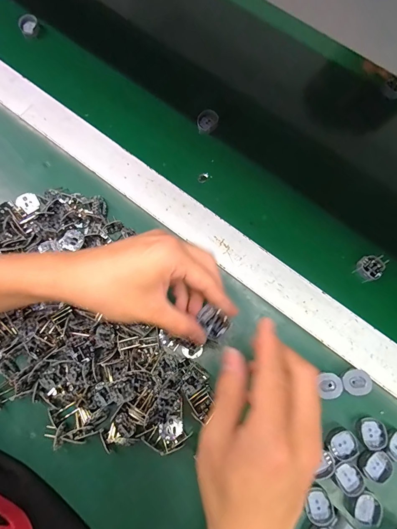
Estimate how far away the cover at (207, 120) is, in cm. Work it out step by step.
Endpoints: (207, 109), (207, 134)
Physical size ≈ 3.4 cm
Apparent size = 134 - 109 = 25 px
Focal length ≈ 320 px
Depth = focal length · physical size / apparent size = 320 · 3.4 / 25 = 43.5 cm
